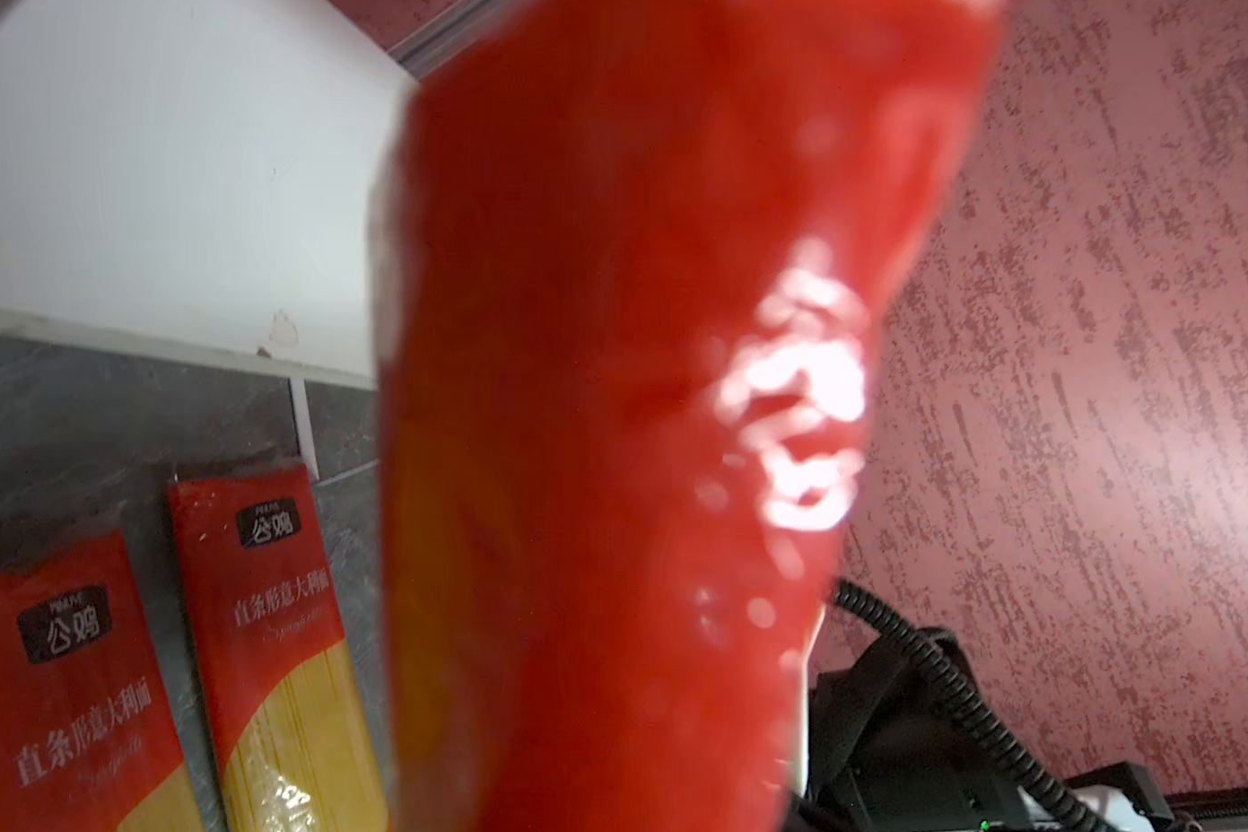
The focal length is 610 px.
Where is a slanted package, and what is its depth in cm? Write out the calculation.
Position in the image: (302, 790)
Opposite edges: (207, 708), (353, 679)
Span in the image = sqrt((353 - 207)^2 + (708 - 679)^2) = 149 px
Actual span ≈ 7.9 cm
Distance = focal length * actual span / span in the image = 610 * 7.9 / 149 = 32.3 cm
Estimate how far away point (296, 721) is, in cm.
32.2
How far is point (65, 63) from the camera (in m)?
0.171
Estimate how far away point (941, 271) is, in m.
0.609
